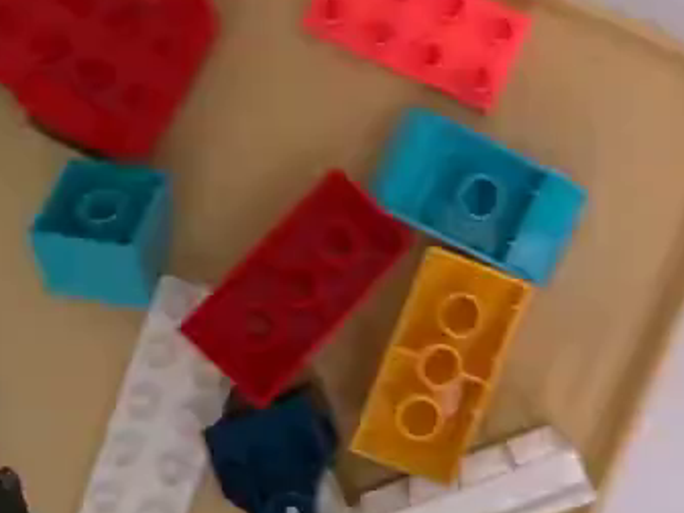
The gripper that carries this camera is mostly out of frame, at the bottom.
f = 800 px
- Which way to the orange-yellow brick at (444, 361) from the tool tip, left or right? Reply in plain English.
- From the hand's current position, the orange-yellow brick at (444, 361) is to the right.
- Lateral shift needed to align the end effector with the dark red brick at (296, 288)? Report lengths in millimeters. Roughly is fine. Reply in plain English.
- For the fingers to line up with the dark red brick at (296, 288), the hand should shift 28 millimetres left.
- Tell me how much farther the gripper must advance to line up with the bright red brick at (420, 19). Report lengths in millimeters. Roughly is fine. Reply in plain English.
- Counting only the direction the gripper points, the bright red brick at (420, 19) is ahead of the jaw tips by 177 millimetres.
- is the gripper right of the long white brick at (147, 444)
(yes/no)
- yes
- need to line up on the bright red brick at (420, 19), how much each way
Report lengths in millimeters. Roughly is fine. Reply in plain English.
- Relative to where the gripper currently aims, the bright red brick at (420, 19) lies 8 millimetres right and 21 millimetres up.
